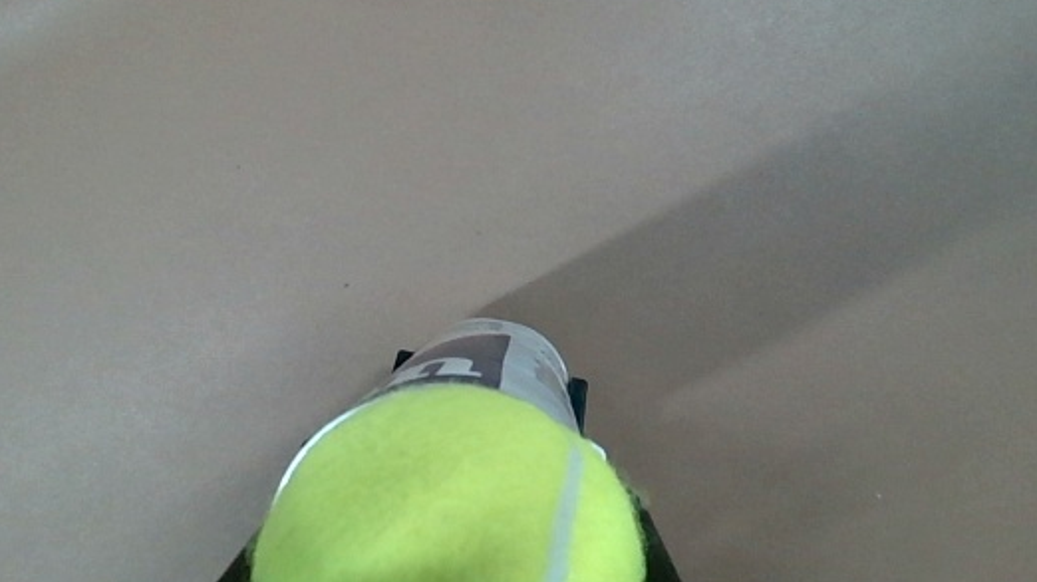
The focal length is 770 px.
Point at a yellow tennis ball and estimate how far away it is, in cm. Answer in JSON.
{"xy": [449, 559], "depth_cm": 10.4}
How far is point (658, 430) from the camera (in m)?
0.37
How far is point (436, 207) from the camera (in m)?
0.37
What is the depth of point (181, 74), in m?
0.37
